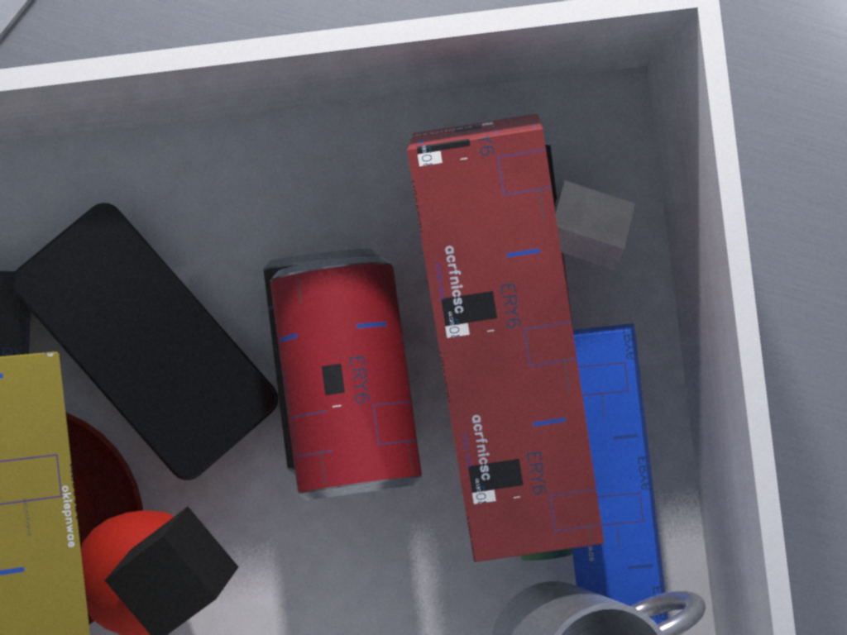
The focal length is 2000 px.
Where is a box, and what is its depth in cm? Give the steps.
Pixel: (505, 336)
Edges: (472, 124), (538, 552)
Apparent size = √((538 - 472)² + (552 - 124)²) = 433 px
Actual size ≈ 21.8 cm
Distance from the camera = focal length × actual size / apparent size = 2000 × 21.8 / 433 = 100.7 cm
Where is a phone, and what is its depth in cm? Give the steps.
Pixel: (145, 341)
Edges: (54, 237), (235, 444)
Apparent size = √((235 - 54)² + (444 - 237)²) = 275 px
Actual size ≈ 15.6 cm
Distance from the camera = focal length × actual size / apparent size = 2000 × 15.6 / 275 = 113.5 cm
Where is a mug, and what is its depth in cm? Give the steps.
Pixel: (575, 602)
Edges: (504, 608), (705, 608)
Apparent size = 705 - 504 = 201 px
Actual size ≈ 10.8 cm
Distance from the camera = focal length × actual size / apparent size = 2000 × 10.8 / 201 = 107.5 cm
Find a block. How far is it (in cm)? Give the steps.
Pixel: (172, 574)
Edges: (130, 610), (215, 539)
Apparent size = √((215 - 130)² + (610 - 539)²) = 111 px
Actual size ≈ 5.8 cm
Distance from the camera = focal length × actual size / apparent size = 2000 × 5.8 / 111 = 104.5 cm
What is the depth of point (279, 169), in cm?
116.4
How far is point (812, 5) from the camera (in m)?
1.17
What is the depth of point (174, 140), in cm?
116.4
